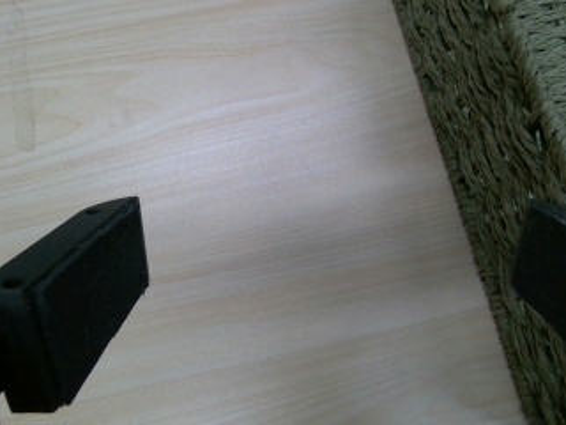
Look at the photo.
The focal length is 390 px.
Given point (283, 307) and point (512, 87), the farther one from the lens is point (283, 307).
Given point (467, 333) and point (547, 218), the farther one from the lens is point (467, 333).
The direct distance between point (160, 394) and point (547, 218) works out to 6.8 in.
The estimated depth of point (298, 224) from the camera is 7.6 in.
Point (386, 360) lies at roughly 7.0 in from the camera.
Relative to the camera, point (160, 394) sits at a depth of 7.0 in.
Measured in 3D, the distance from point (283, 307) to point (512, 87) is 5.2 in.
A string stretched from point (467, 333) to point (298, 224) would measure 3.8 in.
